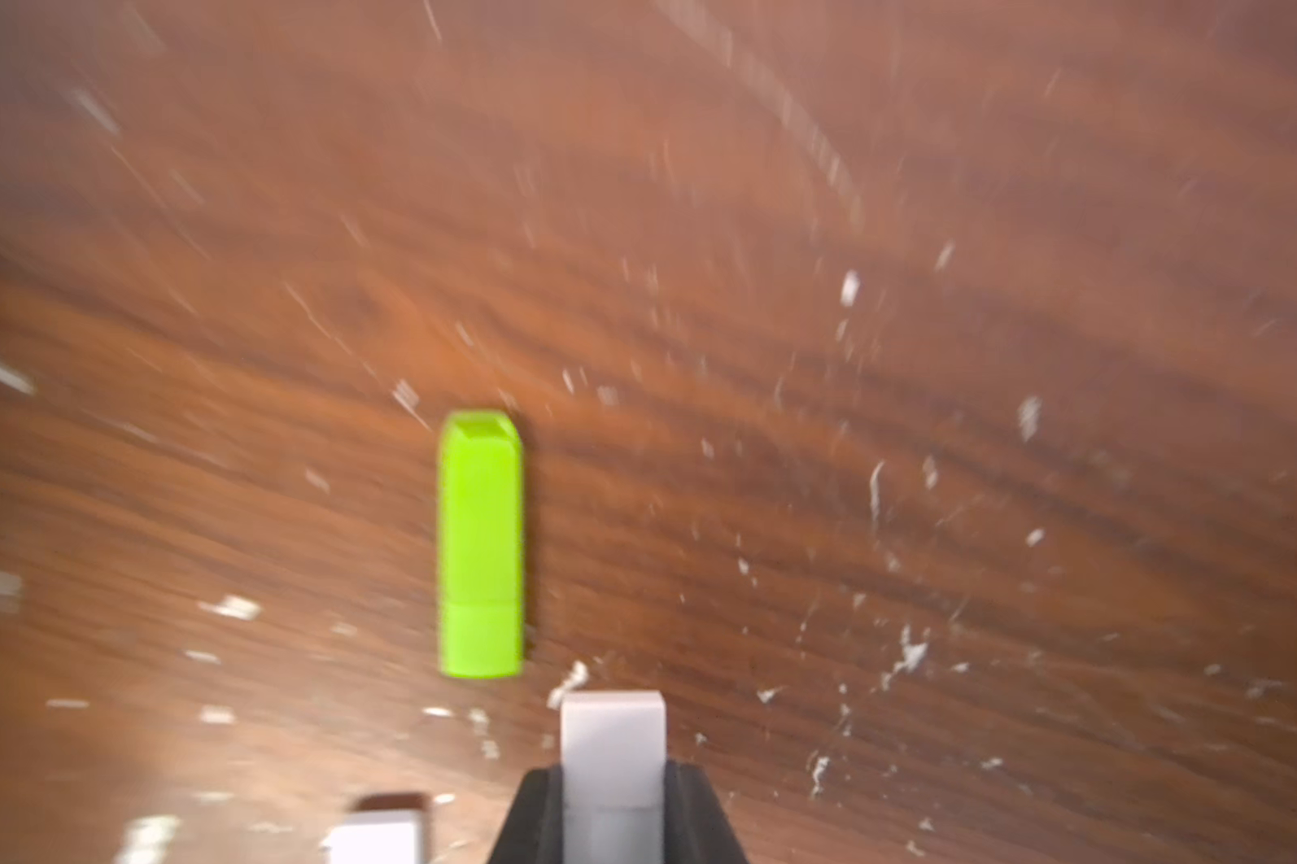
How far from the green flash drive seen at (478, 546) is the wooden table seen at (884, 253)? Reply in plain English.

Around 5 inches.

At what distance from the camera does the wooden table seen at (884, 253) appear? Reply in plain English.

Close to 6 inches.

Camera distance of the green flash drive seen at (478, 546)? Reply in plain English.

The depth is 5 inches.

